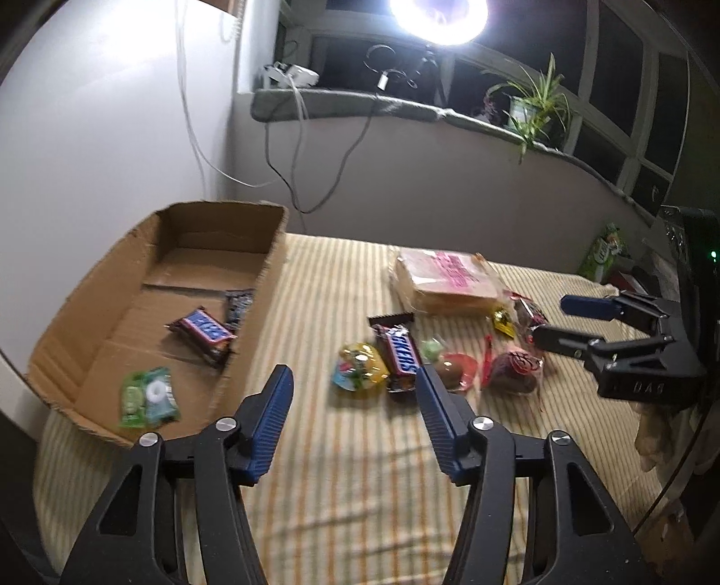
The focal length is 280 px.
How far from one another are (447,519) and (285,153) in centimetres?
66.5

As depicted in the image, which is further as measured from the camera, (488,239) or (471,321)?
(488,239)

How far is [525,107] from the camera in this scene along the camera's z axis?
0.475m

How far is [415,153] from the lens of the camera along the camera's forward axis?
1.850 ft

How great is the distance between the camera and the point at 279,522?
0.389ft

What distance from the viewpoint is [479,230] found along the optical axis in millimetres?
698

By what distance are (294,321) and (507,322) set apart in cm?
22.2

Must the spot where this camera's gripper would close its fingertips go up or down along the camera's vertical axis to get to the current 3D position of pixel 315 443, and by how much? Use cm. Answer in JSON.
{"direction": "down", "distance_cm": 6.0}

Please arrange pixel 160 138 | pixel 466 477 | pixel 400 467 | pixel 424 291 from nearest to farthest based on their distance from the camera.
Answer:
pixel 466 477 < pixel 400 467 < pixel 424 291 < pixel 160 138

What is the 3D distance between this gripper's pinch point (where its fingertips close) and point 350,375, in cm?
6.7

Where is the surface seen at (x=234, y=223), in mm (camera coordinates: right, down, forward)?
(-137, -86, 287)

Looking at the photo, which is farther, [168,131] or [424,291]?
[168,131]

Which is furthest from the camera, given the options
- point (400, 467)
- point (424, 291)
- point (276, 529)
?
point (424, 291)

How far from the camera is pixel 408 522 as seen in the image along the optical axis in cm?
12.6

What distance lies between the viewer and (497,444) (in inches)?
2.48

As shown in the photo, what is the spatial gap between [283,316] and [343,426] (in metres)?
0.115

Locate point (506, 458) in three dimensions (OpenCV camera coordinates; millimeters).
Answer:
(41, 43, 57)

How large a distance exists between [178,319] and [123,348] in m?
0.062

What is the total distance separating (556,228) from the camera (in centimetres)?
68.7

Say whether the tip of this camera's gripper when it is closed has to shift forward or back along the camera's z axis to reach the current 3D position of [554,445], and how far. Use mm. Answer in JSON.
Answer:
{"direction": "back", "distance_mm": 74}

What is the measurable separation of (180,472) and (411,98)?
798 millimetres

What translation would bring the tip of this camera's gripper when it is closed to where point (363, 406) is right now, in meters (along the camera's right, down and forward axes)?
(0.007, 0.043, 0.059)

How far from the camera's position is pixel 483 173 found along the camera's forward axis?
0.589 meters

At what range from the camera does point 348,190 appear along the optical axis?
623 millimetres

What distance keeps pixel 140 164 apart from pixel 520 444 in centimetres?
43.6

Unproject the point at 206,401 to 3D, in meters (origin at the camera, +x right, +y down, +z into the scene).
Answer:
(-0.104, 0.072, 0.166)
